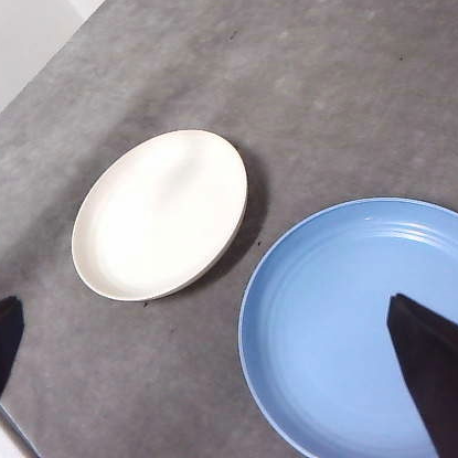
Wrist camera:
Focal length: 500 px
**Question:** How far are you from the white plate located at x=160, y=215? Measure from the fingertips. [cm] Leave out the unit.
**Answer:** 39.8

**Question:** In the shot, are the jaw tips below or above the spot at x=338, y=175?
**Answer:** below

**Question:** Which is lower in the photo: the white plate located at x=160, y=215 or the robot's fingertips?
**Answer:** the robot's fingertips

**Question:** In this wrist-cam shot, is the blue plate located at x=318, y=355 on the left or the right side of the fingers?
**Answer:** right

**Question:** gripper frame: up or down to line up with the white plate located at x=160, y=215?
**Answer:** down

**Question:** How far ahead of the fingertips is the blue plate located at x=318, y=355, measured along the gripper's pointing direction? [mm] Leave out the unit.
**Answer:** 192

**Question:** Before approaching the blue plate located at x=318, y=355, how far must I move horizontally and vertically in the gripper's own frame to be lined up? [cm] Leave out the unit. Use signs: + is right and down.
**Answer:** 8.2, 17.2

